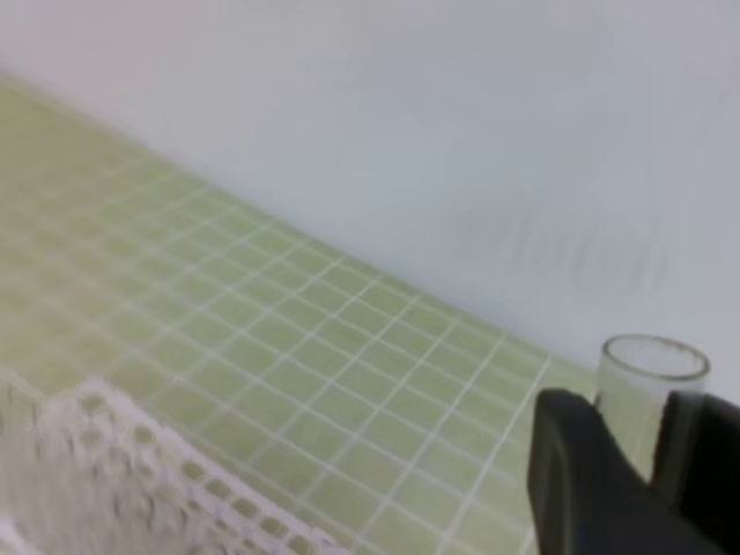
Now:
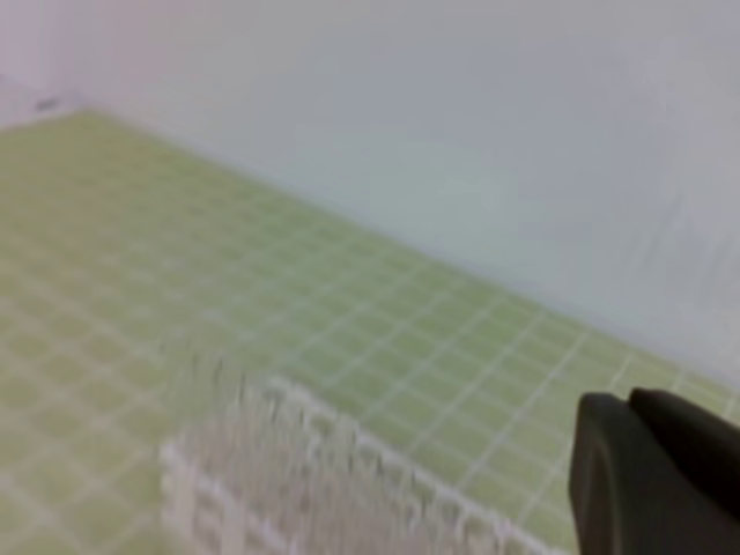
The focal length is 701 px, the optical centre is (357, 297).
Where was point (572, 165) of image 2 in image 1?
[444, 149]
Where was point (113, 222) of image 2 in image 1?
out of view
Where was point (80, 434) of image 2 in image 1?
out of view
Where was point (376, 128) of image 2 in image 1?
[250, 101]
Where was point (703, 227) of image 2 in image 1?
[568, 215]
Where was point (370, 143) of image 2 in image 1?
[244, 117]
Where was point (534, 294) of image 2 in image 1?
[411, 278]
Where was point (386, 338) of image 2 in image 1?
[248, 326]
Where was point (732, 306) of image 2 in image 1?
[595, 295]
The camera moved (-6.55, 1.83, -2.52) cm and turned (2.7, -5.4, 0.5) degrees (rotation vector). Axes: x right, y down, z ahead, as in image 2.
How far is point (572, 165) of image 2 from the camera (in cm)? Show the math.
Match in image 1: (444, 149)
Lens distortion: small
Corrected for the turn = (444, 149) rotated by (-2.7, 5.4, -0.5) degrees = (510, 180)
Shift in x = 510 - 572 = -62 px
Pixels from centre = 510 - 357 = 153 px
Depth = (focal length * move right - pixels from centre * move ahead) / shift = (701 * (-6.55) - 153 * (-2.52)) / (-62) = (-4591.55 - (-385.56)) / (-62) = -4205.99 / (-62) = 67.8 cm
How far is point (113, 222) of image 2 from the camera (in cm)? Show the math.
Match in image 1: out of view, so can't triangulate
Depth by eye ≈ 76.6 cm
